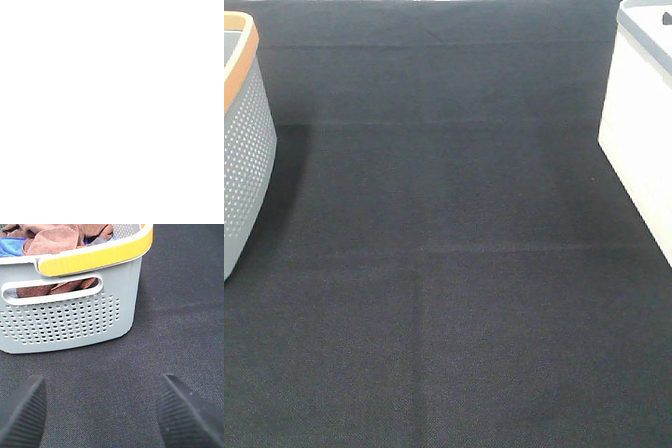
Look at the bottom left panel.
How far should the end effector advance along its axis to be level with the reddish-brown towel near [55, 228]? Tell me briefly. -> About 15.9 in.
Hey, is the hand aimed at the reddish-brown towel near [55, 228] to within about 2 in? (yes/no) -> No.
Give me the range from the camera to the grey perforated basket near [64, 321]. Answer in a sentence. -> The depth is 14.7 in.
